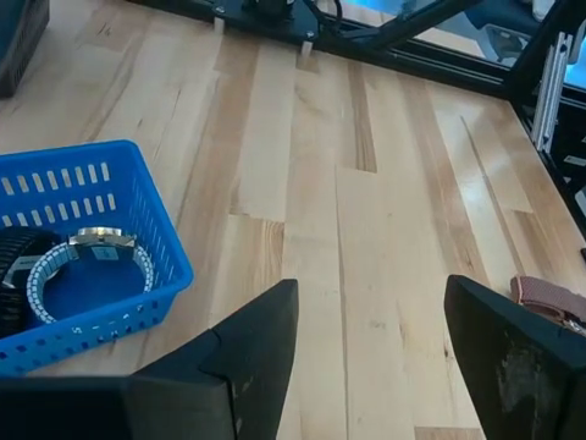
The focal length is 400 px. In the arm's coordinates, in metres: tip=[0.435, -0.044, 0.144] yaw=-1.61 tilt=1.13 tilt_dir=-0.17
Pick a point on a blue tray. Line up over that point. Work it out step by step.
Blue tray: at (62, 190)
Going straight down, the gripper lands: below the picture
Error right in the picture ≈ -0.156 m
Error up in the picture ≈ 0.117 m
Picture right, in the arm's axes = (cos(yaw), sin(yaw)) = (cos(-1.61), sin(-1.61)) = (-0.039, -0.999)
Picture up, in the arm's axes = (-sin(yaw), cos(yaw)) = (0.999, -0.039)
Move = error right · picture right + error up · picture up = -0.156 · (-0.039, -0.999) + 0.117 · (0.999, -0.039) = (0.123, 0.151) m
Target = tip + move = (0.435, -0.044) + (0.123, 0.151) = (0.558, 0.107) m
Length of the move = √(0.123² + 0.151²) = 0.195 m
Lined up before the move (within 0.02 m)? 0.195 ≥ 0.02, so no
